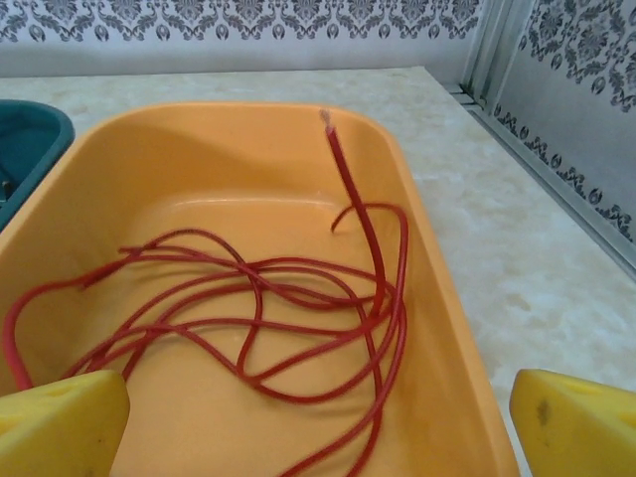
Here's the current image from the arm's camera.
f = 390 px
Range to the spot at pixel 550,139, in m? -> 0.40 meters
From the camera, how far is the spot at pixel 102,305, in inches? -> 8 inches
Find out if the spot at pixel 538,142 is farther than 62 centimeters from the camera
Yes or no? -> no
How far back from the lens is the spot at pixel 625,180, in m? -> 0.33 meters
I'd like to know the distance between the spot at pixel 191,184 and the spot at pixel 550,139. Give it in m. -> 0.36 meters
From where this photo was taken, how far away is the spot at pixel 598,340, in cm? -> 20 centimeters
